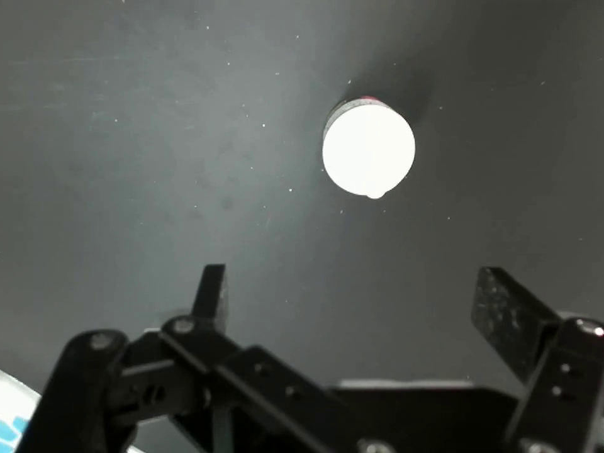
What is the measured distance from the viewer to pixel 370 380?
44.8cm

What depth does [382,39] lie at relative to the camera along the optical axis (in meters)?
0.337

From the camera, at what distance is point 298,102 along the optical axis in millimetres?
354

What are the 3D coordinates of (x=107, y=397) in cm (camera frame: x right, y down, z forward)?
(-3.9, 3.4, 8.9)

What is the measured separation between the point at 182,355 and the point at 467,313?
1.180 ft

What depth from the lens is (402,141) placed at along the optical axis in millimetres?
282

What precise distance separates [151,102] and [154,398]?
0.297m

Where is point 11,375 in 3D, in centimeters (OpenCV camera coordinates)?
(-30.8, 15.9, 46.8)

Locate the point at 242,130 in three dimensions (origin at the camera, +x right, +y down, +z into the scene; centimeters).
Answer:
(-4.7, -7.6, 36.4)

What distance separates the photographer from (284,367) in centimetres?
9.2

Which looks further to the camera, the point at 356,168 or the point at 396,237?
the point at 396,237

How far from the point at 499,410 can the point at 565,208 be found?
332 mm

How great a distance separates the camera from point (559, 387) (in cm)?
9.1

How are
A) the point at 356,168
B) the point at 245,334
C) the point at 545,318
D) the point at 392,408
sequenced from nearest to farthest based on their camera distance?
the point at 392,408 → the point at 545,318 → the point at 356,168 → the point at 245,334

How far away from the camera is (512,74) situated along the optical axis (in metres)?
0.342

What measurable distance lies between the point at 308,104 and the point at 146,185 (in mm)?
151

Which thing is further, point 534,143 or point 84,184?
point 84,184

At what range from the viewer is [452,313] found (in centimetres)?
41.6

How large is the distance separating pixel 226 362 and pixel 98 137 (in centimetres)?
33.2

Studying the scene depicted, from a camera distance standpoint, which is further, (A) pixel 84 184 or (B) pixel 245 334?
(B) pixel 245 334

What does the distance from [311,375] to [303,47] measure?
29.7 cm

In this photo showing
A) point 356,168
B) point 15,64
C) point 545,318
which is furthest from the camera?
point 15,64

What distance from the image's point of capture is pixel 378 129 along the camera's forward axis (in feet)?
0.935
